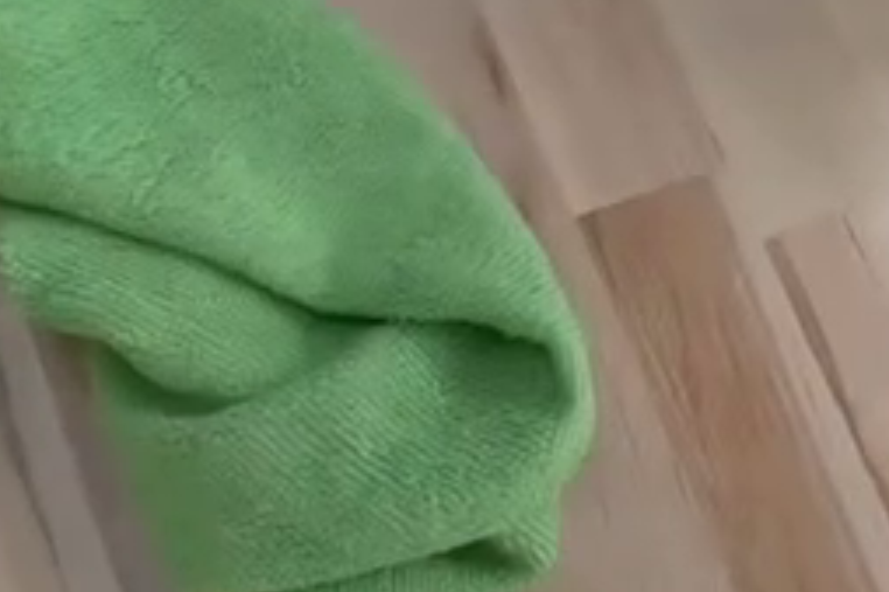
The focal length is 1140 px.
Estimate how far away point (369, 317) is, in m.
0.235
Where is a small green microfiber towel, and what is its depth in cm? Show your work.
Position in the image: (253, 225)
Edges: (56, 328), (403, 78)
Size in the image = sqrt((403 - 56)^2 + (328 - 78)^2) = 428 px
Actual size ≈ 9.6 cm
Depth = focal length * actual size / size in the image = 1140 * 9.6 / 428 = 25.6 cm
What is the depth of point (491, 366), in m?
0.227
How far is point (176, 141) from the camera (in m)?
0.243
